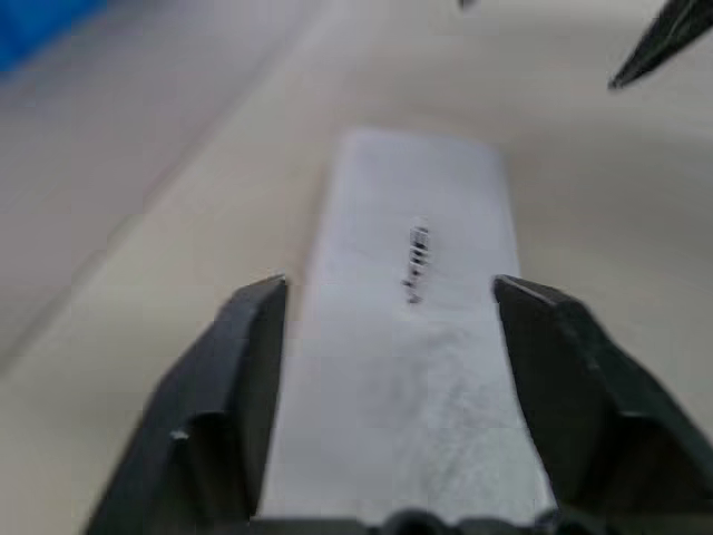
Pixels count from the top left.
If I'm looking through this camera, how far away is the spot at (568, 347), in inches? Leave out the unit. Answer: 2.8
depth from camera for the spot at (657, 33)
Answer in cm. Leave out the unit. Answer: 13.8
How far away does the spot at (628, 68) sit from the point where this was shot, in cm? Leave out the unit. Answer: 14.4
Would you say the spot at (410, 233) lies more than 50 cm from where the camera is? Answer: No
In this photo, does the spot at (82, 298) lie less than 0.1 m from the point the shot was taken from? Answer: No
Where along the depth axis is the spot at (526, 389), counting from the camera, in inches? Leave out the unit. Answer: 3.4
